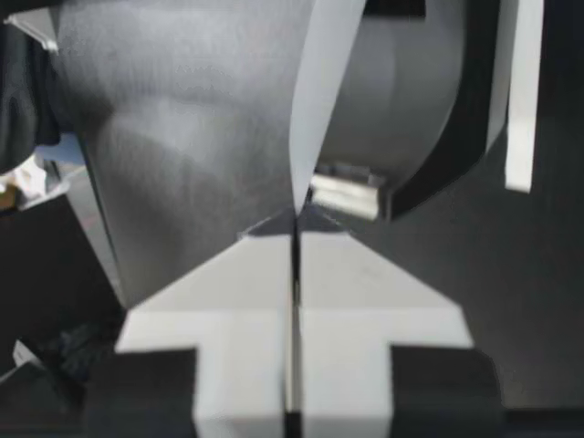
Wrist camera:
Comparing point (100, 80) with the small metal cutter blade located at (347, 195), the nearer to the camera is the small metal cutter blade located at (347, 195).
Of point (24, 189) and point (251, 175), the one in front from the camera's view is point (251, 175).
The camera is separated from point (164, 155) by 35 cm.
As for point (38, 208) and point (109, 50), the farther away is point (38, 208).
